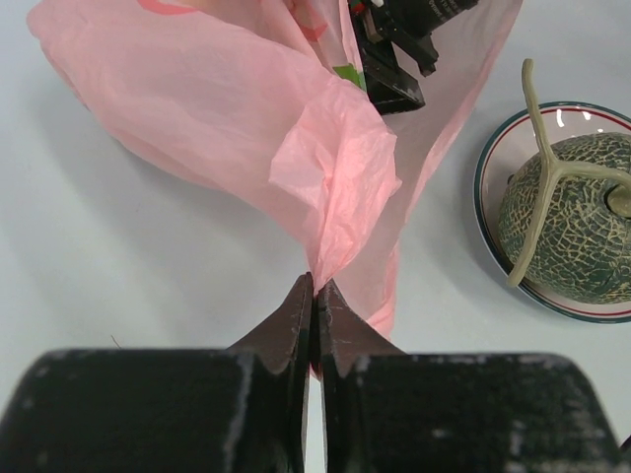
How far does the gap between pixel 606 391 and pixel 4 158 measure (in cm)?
54.0

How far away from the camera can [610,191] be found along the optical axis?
22.6 centimetres

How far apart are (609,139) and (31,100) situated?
1.499 ft

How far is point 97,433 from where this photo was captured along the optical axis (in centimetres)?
3.1

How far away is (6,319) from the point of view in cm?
29.6

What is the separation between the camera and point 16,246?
1.017ft

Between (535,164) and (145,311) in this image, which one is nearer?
(535,164)

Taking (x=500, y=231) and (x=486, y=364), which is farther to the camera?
(x=500, y=231)

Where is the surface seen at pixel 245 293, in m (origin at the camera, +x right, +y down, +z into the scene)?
(-0.059, 0.043, 0.310)

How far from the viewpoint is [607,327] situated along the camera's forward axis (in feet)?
1.05

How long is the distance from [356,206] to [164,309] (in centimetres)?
22.4

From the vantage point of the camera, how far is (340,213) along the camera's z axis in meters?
0.14

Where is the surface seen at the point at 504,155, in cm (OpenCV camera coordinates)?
(16.8, -7.6, 34.6)

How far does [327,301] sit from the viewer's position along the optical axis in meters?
0.12

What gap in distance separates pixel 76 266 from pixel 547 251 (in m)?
0.35

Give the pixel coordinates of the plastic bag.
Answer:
[198, 109]

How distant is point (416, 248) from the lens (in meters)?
0.33
